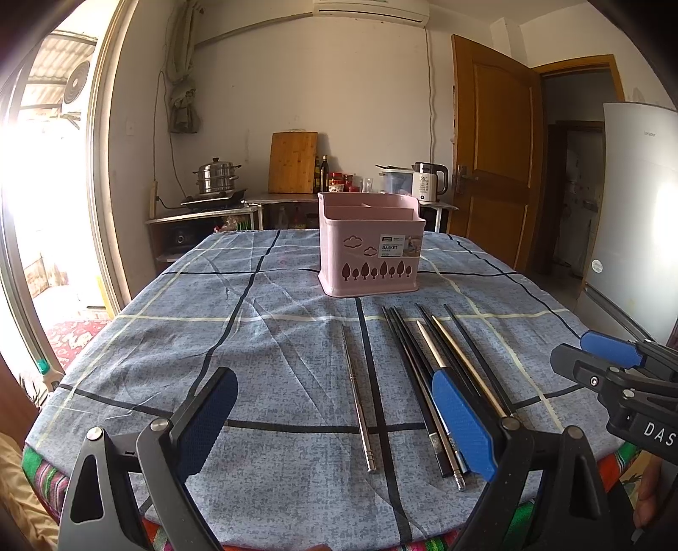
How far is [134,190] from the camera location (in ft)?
3.454

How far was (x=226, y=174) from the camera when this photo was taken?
1337 mm

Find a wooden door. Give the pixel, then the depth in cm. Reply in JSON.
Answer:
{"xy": [492, 140], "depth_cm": 121.0}

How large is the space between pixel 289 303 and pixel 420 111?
1840 millimetres

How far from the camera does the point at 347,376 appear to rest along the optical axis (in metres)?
0.235

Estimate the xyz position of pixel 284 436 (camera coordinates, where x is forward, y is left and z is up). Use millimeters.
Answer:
(171, 38, -104)

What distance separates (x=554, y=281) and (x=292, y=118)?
3284mm

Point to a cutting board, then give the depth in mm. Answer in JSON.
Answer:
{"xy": [293, 163], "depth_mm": 1545}

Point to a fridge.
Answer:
[636, 204]

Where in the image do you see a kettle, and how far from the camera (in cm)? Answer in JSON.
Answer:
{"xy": [428, 182], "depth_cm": 126.5}

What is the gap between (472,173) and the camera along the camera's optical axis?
1.322m

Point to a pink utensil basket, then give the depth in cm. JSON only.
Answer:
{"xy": [369, 248], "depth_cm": 35.1}

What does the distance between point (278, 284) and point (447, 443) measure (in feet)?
1.062

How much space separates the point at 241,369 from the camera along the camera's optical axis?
0.233 meters

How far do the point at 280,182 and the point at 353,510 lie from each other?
1.762 m

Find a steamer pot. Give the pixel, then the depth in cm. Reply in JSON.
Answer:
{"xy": [216, 176], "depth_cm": 130.7}

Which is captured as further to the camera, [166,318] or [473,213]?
[473,213]

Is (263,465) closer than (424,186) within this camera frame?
Yes

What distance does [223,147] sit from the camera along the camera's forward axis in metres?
1.493

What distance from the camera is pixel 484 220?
4.809ft

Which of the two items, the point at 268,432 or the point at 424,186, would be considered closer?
the point at 268,432

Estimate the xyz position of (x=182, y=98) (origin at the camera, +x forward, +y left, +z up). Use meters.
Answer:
(1.147, 1.046, 1.346)

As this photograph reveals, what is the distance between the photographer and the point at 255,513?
11.4 centimetres
